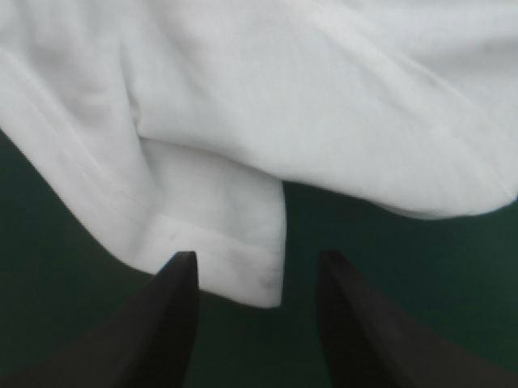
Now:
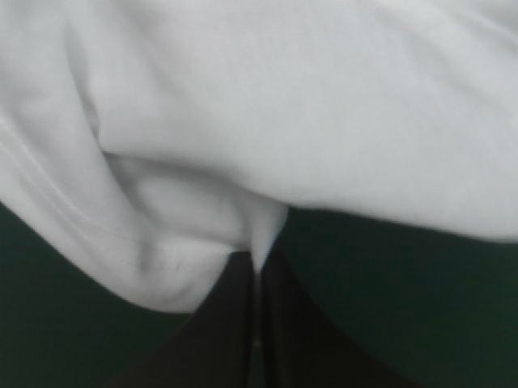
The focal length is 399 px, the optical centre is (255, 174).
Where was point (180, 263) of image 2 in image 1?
[196, 214]
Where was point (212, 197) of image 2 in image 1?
[221, 169]
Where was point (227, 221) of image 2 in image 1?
[230, 187]
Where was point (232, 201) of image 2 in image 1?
[235, 173]
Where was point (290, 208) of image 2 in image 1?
[275, 180]
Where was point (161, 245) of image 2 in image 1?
[183, 200]
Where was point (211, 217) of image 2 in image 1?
[220, 183]
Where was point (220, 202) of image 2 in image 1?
[227, 173]
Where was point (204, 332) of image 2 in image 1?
on the gripper
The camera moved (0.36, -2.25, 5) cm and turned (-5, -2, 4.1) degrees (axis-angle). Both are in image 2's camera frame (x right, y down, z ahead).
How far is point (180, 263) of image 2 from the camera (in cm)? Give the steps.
Match in image 1: (196, 214)
Lens distortion: small
With the camera's turn undone = (196, 214) rotated by (5, 2, -4.1) degrees = (212, 183)
Disparity in y = 183 - 263 = -80 px
Pixels from centre = 183 - 174 = 9 px
Depth = (focal length * move down - pixels from centre * move ahead) / disparity = (399 * (-2.25) - 9 * 5) / (-80) = (-897.75 - 45) / (-80) = -942.75 / (-80) = 11.8 cm
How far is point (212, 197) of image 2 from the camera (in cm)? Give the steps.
Match in image 1: (221, 169)
Lens distortion: small
With the camera's turn undone = (221, 169) rotated by (5, 2, -4.1) degrees = (233, 136)
Disparity in y = 136 - 197 = -61 px
Pixels from centre = 136 - 174 = -38 px
Depth = (focal length * move down - pixels from centre * move ahead) / disparity = (399 * (-2.25) - (-38) * 5) / (-61) = (-897.75 - (-190)) / (-61) = -707.75 / (-61) = 11.6 cm
